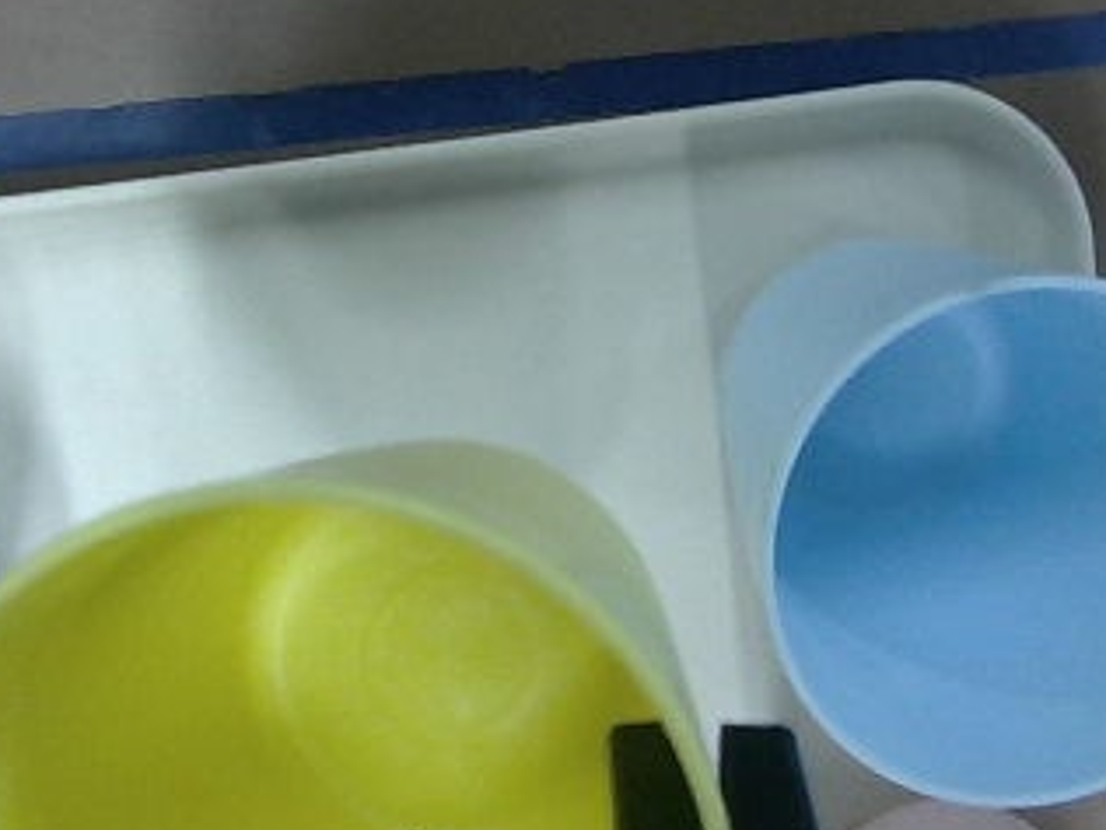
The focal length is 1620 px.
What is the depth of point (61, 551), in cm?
16.3
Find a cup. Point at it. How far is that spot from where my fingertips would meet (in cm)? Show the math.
Where the fingertips would meet: pixel (702, 823), depth: about 16.0 cm
Cup: pixel (1013, 488), depth: about 29.0 cm
Forward = object depth - fingertip depth = 29.0 - 16.0 = 13.0 cm
Right of the fingertips: about 6.5 cm
Down from the fingertips: about -1.3 cm
Straight-line distance = sqrt(forward^2 + right^2 + down^2) = sqrt(13.0^2 + 6.5^2 + (-1.3)^2) = 14.6 cm
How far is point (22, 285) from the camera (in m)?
0.28
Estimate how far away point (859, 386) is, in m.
0.30
